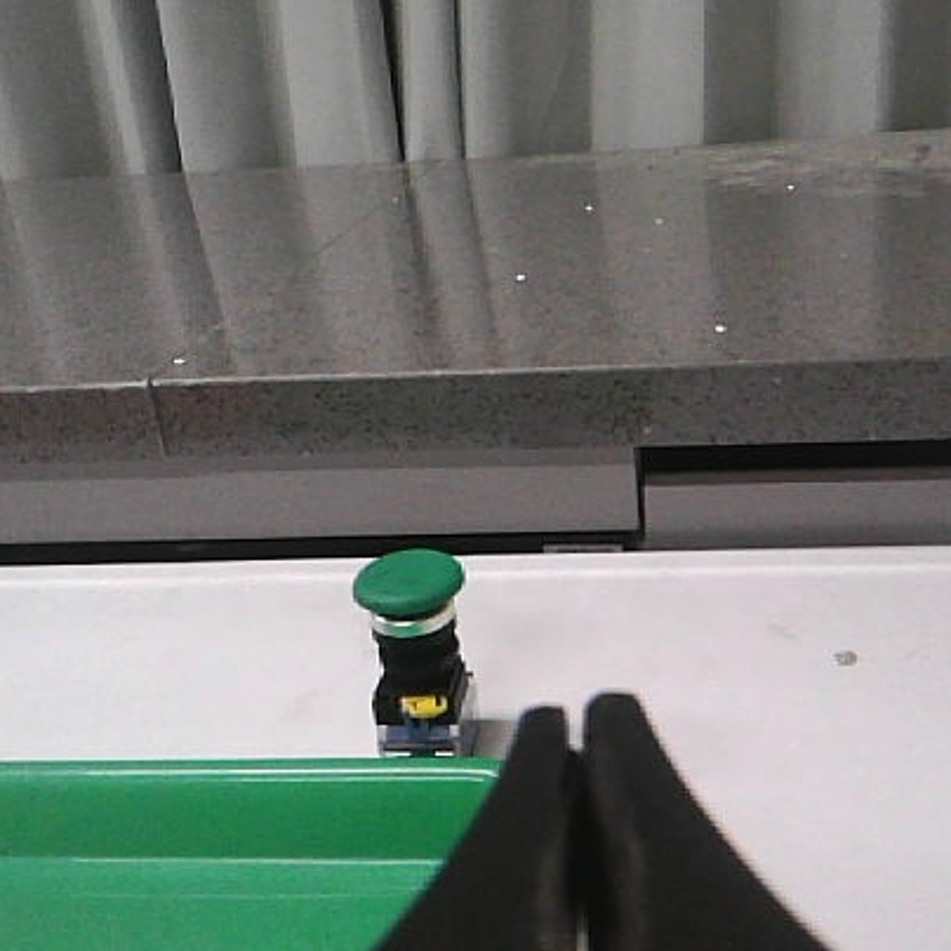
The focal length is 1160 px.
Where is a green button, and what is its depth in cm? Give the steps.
Location: (401, 587)
Edge pixels: (354, 583), (462, 583)
Size in pixels = 462 - 354 = 108 px
Physical size ~ 3.7 cm
Distance from the camera = focal length * physical size / size in pixels = 1160 * 3.7 / 108 = 39.7 cm
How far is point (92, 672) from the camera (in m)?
0.505
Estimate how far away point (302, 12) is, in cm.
106.0
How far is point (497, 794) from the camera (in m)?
0.093
